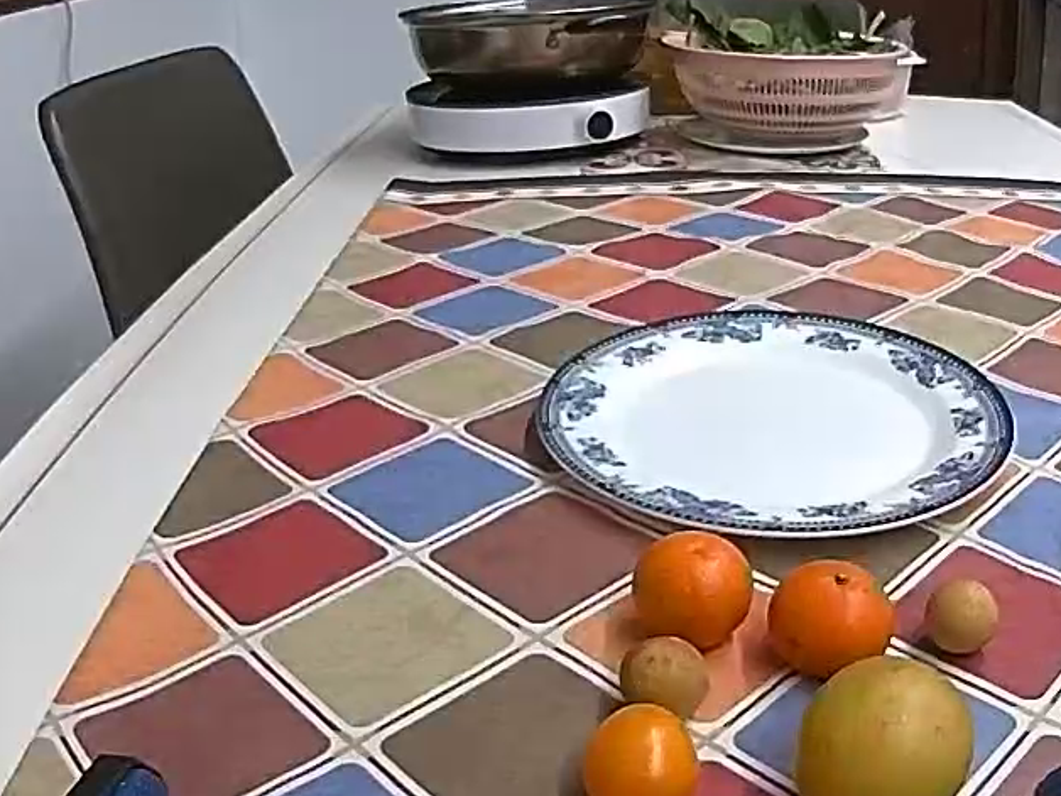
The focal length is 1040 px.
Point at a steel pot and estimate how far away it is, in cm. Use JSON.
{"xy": [551, 36], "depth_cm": 90.0}
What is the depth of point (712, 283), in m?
0.661
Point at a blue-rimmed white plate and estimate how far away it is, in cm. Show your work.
Pixel: (740, 425)
Edge pixels: (541, 398), (1008, 451)
Size in the image = sqrt((1008 - 541)^2 + (451 - 398)^2) = 470 px
True size ≈ 21.6 cm
Depth = focal length * true size / size in the image = 1040 * 21.6 / 470 = 47.8 cm
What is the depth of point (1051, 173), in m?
0.947
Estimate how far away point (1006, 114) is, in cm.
124.1
